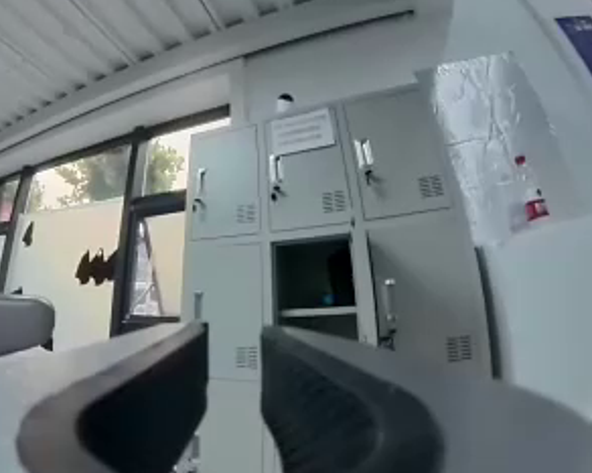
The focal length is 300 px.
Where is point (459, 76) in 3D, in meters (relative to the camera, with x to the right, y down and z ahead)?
(0.629, -0.563, 1.005)

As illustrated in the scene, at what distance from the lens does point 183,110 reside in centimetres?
198.8

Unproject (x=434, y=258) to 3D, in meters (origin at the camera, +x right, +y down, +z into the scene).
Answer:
(0.381, 0.067, 0.841)

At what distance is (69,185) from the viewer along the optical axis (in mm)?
2221

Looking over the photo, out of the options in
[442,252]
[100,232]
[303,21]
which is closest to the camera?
[442,252]

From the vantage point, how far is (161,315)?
5.810 ft

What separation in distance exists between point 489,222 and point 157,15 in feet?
6.593

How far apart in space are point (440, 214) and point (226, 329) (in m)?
0.713

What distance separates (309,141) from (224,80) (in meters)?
1.118

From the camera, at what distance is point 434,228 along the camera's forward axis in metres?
0.858

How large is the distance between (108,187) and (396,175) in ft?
6.975

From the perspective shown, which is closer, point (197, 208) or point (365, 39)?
point (197, 208)

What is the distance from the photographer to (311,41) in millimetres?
1635

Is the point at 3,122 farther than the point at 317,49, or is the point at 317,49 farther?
the point at 3,122

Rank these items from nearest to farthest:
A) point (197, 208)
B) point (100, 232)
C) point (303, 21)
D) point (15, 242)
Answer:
point (197, 208)
point (303, 21)
point (100, 232)
point (15, 242)

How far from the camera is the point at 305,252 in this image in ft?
3.887

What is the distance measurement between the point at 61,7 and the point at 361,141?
192.8 centimetres

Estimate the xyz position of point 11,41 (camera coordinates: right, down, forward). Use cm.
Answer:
(-191.9, -127.8, 125.9)

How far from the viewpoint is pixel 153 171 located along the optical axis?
79.44 inches

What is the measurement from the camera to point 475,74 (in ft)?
3.254

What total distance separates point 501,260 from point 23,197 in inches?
143.08

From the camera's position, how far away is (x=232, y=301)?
3.088 ft

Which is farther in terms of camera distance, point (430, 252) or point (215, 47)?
point (215, 47)
